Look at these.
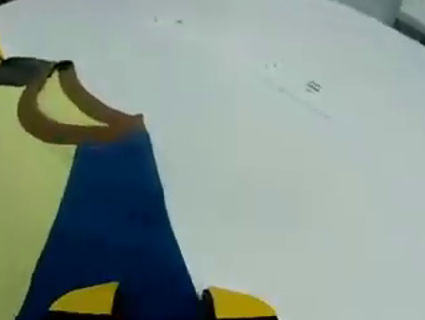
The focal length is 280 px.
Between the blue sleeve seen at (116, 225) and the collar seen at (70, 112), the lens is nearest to the blue sleeve.
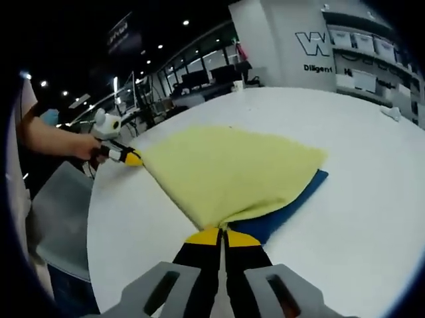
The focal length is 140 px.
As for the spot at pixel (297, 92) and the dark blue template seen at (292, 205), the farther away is the spot at pixel (297, 92).
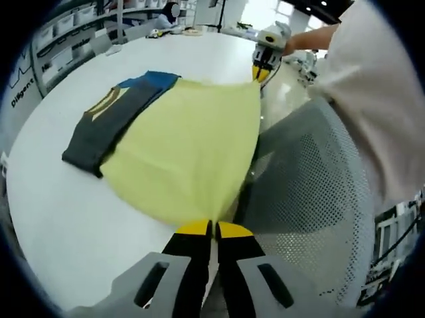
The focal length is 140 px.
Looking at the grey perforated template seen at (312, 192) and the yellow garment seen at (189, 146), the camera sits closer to the grey perforated template.
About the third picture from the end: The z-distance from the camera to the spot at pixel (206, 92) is 23 centimeters.
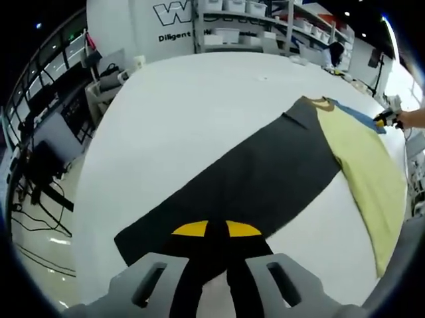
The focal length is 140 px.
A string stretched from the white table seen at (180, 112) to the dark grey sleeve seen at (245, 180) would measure 18 centimeters.
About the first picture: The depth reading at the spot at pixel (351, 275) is 14 centimeters.
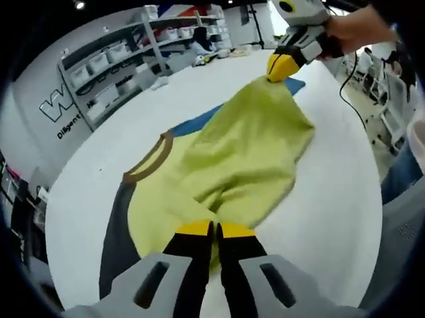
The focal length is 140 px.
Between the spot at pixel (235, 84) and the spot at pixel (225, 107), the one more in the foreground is the spot at pixel (225, 107).
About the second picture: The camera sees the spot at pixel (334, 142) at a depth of 21 centimeters.
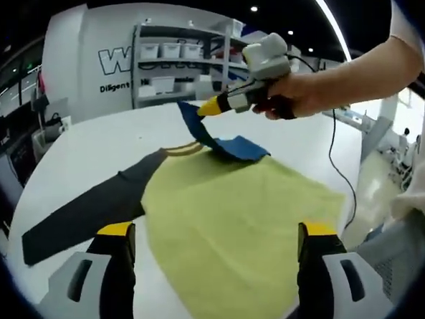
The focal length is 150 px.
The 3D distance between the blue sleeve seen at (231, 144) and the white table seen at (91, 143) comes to 52 centimeters.
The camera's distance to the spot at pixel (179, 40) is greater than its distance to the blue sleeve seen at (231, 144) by 170 centimeters.
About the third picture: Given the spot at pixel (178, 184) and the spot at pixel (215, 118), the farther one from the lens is the spot at pixel (215, 118).
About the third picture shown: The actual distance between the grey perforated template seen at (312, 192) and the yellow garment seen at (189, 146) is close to 21 centimeters.
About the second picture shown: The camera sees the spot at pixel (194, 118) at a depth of 56 centimeters.
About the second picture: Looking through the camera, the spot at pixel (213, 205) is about 16 centimeters away.
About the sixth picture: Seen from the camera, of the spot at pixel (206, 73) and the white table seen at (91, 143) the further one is the spot at pixel (206, 73).
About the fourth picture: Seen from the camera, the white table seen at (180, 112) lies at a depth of 25 centimeters.
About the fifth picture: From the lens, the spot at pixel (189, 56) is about 124 centimeters away.
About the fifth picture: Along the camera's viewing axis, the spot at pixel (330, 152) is 17 centimeters out.
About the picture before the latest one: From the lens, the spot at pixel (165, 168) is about 23 centimeters away.
